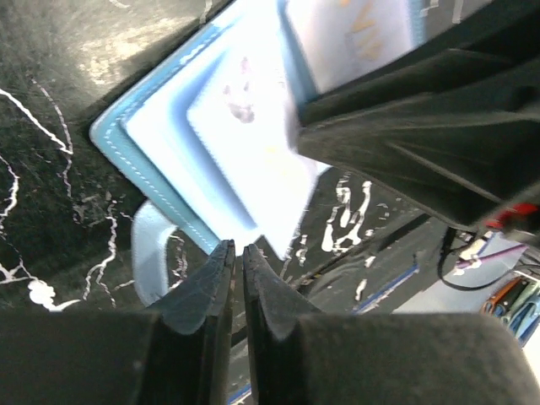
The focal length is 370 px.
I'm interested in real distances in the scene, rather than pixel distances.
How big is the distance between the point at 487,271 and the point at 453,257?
180 mm

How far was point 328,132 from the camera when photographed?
0.485 feet

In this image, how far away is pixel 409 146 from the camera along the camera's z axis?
0.14 meters

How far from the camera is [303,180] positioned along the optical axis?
0.19 metres

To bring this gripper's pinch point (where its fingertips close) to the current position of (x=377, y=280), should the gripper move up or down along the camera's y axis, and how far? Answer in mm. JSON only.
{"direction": "down", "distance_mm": 55}

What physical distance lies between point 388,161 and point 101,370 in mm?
141

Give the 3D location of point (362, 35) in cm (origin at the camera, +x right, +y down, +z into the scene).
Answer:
(4.0, -7.4, 16.4)

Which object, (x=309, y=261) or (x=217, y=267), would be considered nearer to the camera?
(x=217, y=267)

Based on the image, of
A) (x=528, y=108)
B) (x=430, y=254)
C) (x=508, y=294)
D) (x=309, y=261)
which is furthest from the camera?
(x=508, y=294)

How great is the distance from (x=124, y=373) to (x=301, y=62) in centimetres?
14.0

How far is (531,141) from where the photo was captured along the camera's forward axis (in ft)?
0.42

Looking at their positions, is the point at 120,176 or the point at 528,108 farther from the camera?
the point at 120,176

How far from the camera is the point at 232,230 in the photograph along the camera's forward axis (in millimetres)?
177

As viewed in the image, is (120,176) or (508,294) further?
(508,294)

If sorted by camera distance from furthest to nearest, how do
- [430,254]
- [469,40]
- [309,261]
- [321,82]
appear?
[430,254], [309,261], [321,82], [469,40]

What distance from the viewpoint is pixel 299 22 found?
0.467ft

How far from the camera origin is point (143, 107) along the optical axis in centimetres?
12.1

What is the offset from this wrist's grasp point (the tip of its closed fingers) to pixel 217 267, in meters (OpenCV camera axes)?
(-0.003, 0.001, -0.037)

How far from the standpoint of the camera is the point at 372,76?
0.486ft

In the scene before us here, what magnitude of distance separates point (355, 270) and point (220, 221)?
179 millimetres

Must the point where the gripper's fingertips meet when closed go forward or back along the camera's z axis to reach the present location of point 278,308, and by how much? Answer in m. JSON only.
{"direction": "back", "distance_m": 0.067}

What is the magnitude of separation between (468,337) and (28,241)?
0.457 ft

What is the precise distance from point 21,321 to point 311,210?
0.20 metres

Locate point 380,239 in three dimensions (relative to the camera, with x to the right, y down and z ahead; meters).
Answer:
(0.090, 0.030, 0.308)

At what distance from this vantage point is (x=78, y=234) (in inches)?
5.35

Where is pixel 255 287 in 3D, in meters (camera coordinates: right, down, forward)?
(-0.004, 0.022, 0.094)

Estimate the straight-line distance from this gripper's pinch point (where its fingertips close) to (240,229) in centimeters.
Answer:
3.3
